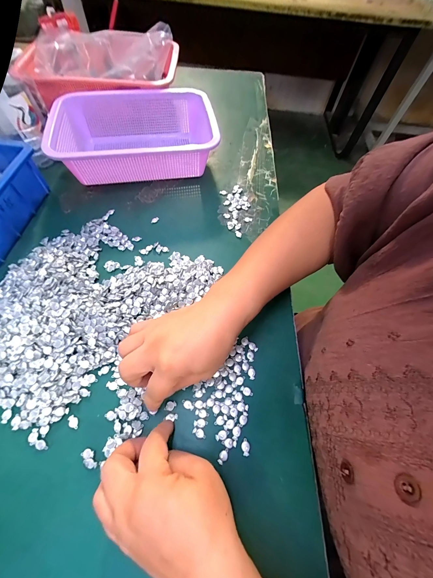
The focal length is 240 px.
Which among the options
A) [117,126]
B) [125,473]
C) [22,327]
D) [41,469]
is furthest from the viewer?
[117,126]

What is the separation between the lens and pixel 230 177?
442 millimetres

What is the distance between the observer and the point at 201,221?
39.5cm

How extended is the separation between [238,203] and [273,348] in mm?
248

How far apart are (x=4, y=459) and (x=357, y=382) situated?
1.075 feet

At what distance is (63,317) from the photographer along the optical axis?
27.1 cm

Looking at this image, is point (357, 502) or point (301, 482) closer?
point (357, 502)

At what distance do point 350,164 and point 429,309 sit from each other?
2066mm

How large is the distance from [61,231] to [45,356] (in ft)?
0.65

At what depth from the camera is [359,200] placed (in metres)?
0.22

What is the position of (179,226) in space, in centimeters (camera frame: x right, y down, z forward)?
(-6.0, -10.1, 38.6)

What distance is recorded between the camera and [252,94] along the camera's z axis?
22.50 inches

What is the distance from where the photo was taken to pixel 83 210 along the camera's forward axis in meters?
0.39

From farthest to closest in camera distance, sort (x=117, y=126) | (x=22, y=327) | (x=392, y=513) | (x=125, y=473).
(x=117, y=126) > (x=22, y=327) > (x=125, y=473) > (x=392, y=513)

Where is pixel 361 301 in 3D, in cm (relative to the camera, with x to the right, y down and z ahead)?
(12.9, 1.1, 21.3)

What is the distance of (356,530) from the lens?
0.16 m

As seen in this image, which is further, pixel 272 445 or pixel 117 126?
pixel 117 126

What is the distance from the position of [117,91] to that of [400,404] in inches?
23.46

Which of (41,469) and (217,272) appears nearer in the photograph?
(41,469)

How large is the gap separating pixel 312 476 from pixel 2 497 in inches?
11.20

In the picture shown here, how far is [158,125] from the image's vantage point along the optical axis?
47.0 centimetres

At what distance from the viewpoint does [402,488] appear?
143mm

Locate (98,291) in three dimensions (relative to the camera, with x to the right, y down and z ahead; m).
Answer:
(-0.154, 0.003, 0.312)
